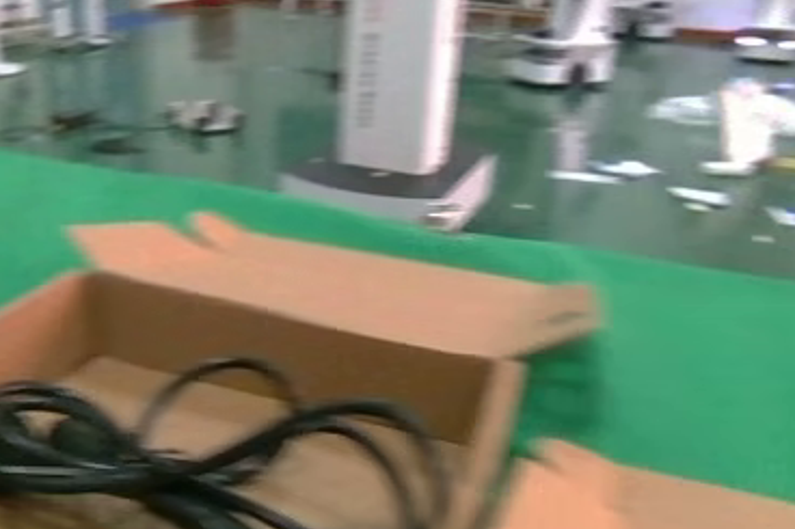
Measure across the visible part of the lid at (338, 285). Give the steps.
Physical span ≈ 30.6 cm
Edges: (75, 236), (587, 332)
Span in the image = √((587 − 75)² + (332 − 236)²) = 521 px
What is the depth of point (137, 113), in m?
4.404
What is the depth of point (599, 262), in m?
0.662
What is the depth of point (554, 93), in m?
5.098
